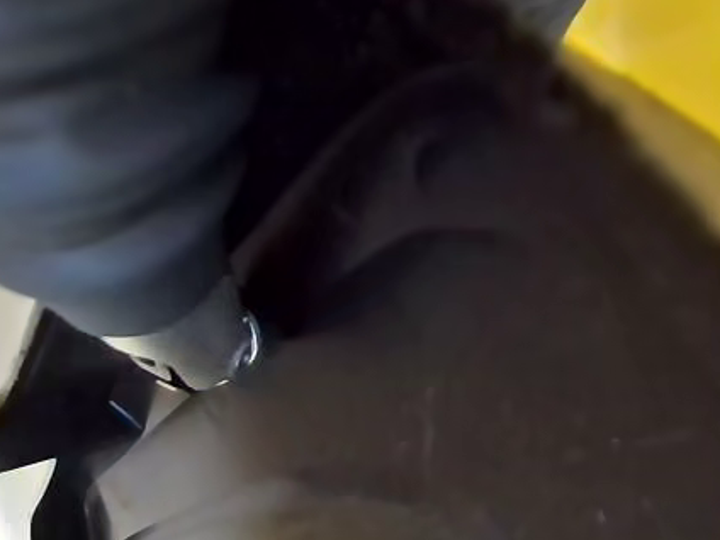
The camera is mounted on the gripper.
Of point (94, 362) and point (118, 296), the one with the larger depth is point (94, 362).
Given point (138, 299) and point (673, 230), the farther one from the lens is point (673, 230).
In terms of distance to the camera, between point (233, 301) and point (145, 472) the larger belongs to point (145, 472).
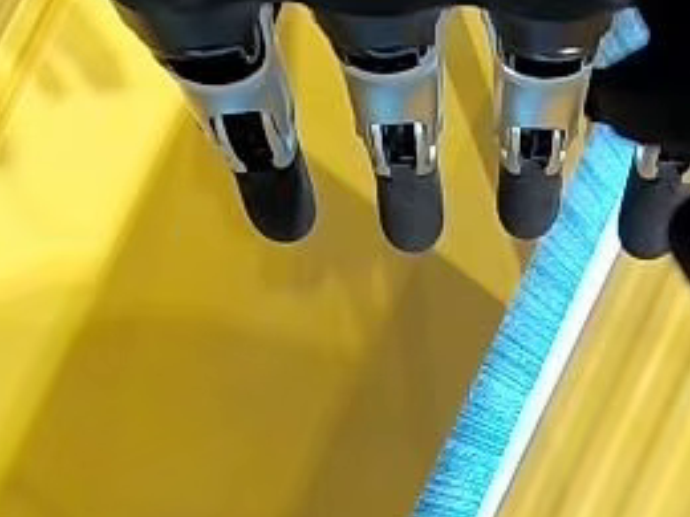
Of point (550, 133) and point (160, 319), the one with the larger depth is point (160, 319).
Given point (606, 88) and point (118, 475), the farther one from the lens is point (118, 475).
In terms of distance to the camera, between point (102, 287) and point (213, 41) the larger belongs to point (102, 287).
